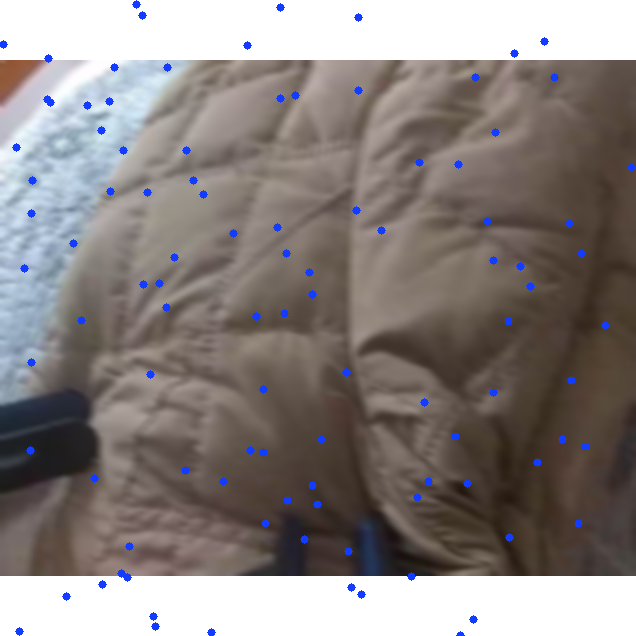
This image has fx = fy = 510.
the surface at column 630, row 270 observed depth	0.12 metres
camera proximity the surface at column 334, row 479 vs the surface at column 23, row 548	The surface at column 334, row 479
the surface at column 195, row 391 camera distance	0.14 metres
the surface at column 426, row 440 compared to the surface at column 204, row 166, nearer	The surface at column 426, row 440
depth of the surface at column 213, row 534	0.13 metres
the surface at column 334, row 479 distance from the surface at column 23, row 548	0.12 metres
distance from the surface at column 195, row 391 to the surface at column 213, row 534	0.04 metres
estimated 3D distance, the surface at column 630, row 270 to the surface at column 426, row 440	0.08 metres
